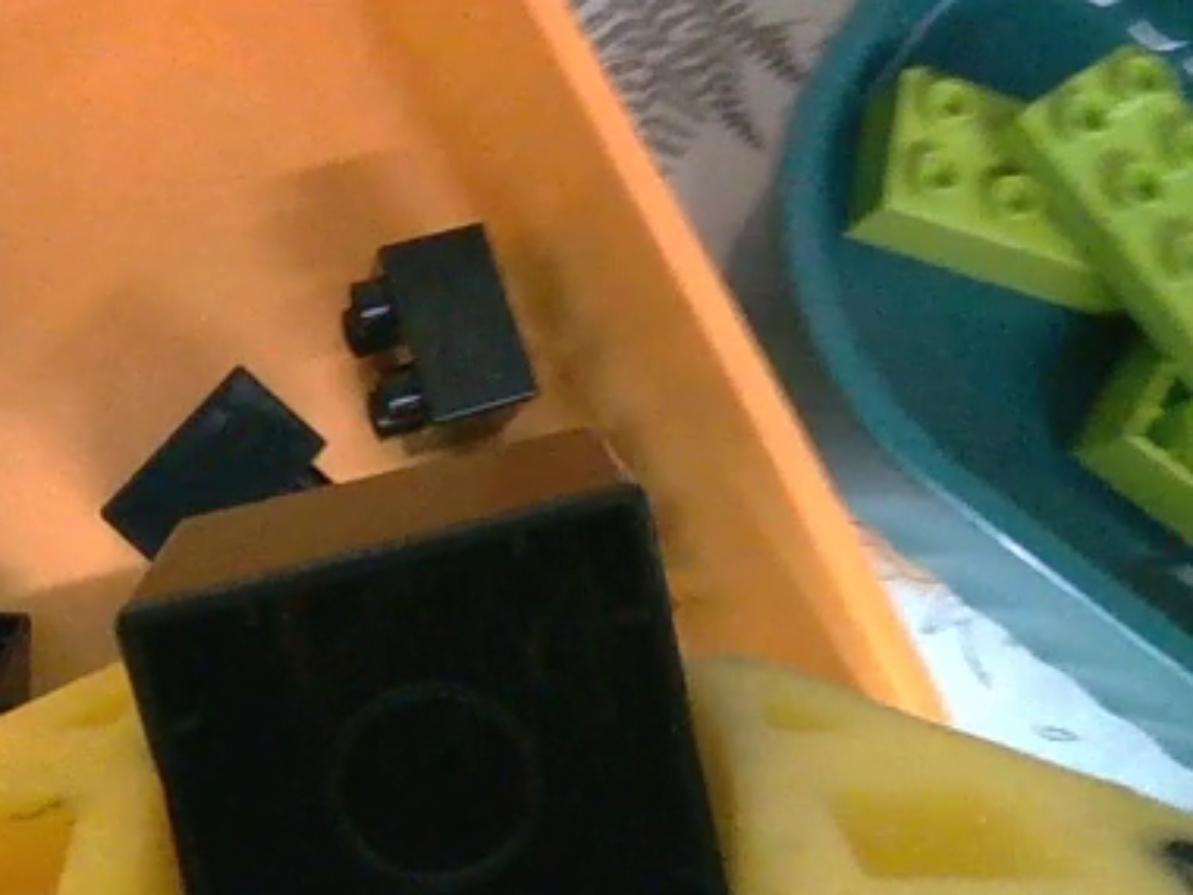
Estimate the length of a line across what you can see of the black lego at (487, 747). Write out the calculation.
True span ~ 3.1 cm
Opposite edges: (166, 816), (688, 705)
Span in pixels = sqrt((688 - 166)**2 + (816 - 705)**2) = 534 px
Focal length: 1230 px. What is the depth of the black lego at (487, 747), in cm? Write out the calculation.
Distance = focal length * true span / span in pixels = 1230 * 3.1 / 534 = 7.1 cm
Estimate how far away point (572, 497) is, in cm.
7.1
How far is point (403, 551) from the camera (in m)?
0.07
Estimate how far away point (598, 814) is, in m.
0.07
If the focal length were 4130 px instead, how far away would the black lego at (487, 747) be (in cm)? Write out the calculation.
Distance = focal length * true span / span in pixels = 4130 * 3.1 / 534 = 24.0 cm
